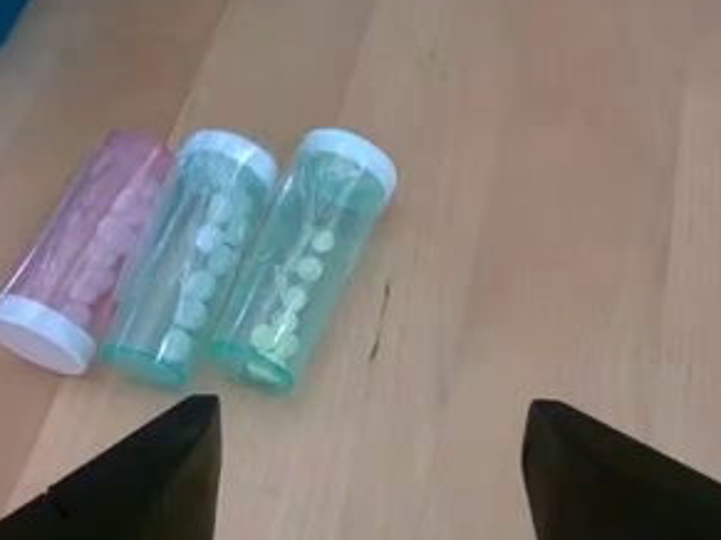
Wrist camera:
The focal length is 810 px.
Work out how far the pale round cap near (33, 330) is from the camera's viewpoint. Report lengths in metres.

about 0.188 metres

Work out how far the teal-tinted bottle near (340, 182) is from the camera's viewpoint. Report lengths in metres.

about 0.200 metres

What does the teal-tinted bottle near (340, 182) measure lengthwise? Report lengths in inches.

about 2.6 inches

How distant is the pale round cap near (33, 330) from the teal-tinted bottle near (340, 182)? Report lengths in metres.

about 0.082 metres

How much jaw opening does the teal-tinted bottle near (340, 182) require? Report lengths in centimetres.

about 2.5 centimetres

